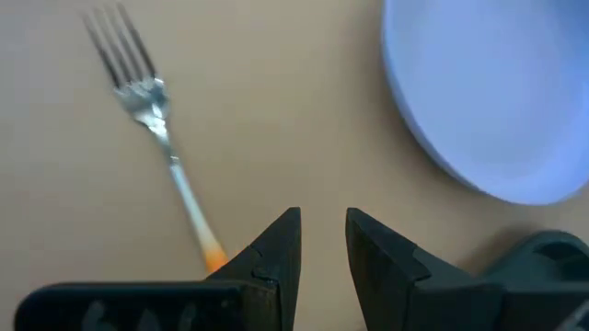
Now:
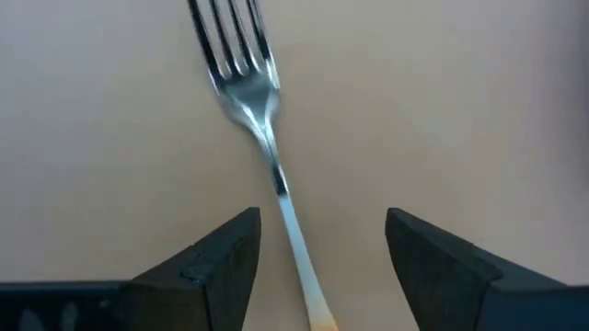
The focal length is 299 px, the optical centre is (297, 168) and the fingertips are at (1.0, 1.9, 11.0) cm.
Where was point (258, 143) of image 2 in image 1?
[154, 135]
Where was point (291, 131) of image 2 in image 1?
[179, 124]
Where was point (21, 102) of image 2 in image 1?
out of view
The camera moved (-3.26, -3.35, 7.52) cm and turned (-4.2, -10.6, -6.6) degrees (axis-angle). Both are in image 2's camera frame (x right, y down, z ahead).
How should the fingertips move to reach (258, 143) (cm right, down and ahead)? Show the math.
Same point in image 1: (154, 135)
Lens distortion: small
Without the rotation = (154, 135) rotated by (4.2, 10.6, 6.6) degrees = (221, 103)
Shift in y = 103 - 143 = -40 px
Pixels from centre = 103 - 168 = -65 px
Depth = (focal length · move down - pixels from centre · move ahead) / shift = (299 · (-3.35) - (-65) · 7.52) / (-40) = (-1001.65 - (-488.8)) / (-40) = -512.85 / (-40) = 12.8 cm
Right of the camera = (x - centre x) · depth / focal length = (258 - 297) · 12.8 / 299 = -1.7 cm
Down from the camera = (y - centre y) · depth / focal length = (143 - 168) · 12.8 / 299 = -1.1 cm
Offset = (right, down, depth) - fingertips = (-1.7, -1.1, 12.8) - (1.0, 1.9, 11.0) = (-2.7, -3.0, 1.8) cm
Between the fingers? no
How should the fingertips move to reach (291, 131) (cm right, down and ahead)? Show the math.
Same point in image 1: (179, 124)
Lens distortion: small
Without the rotation = (179, 124) rotated by (4.2, 10.6, 6.6) degrees = (245, 94)
Shift in x = 245 - 291 = -46 px
Pixels from centre = 245 - 297 = -52 px
Depth = (focal length · move right - pixels from centre · move ahead) / shift = (299 · (-3.26) - (-52) · 7.52) / (-46) = (-974.74 - (-391.04)) / (-46) = -583.7 / (-46) = 12.7 cm
Right of the camera = (x - centre x) · depth / focal length = (291 - 297) · 12.7 / 299 = -0.3 cm
Down from the camera = (y - centre y) · depth / focal length = (131 - 168) · 12.7 / 299 = -1.6 cm
Offset = (right, down, depth) - fingertips = (-0.3, -1.6, 12.7) - (1.0, 1.9, 11.0) = (-1.3, -3.5, 1.7) cm
Between the fingers? no
